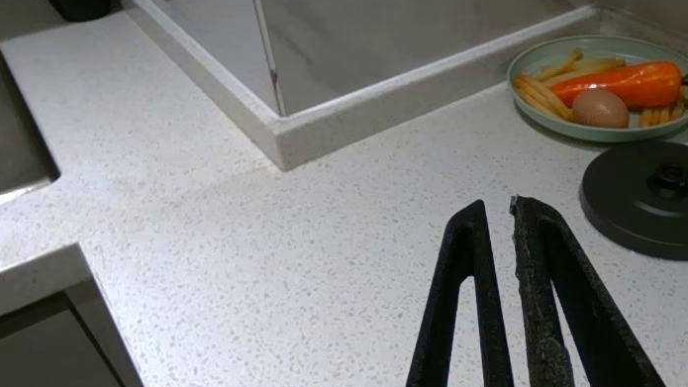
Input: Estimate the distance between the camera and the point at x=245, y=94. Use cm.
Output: About 63.1 cm
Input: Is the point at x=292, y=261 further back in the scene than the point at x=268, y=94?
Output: No
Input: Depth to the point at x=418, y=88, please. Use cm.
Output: About 63.2 cm
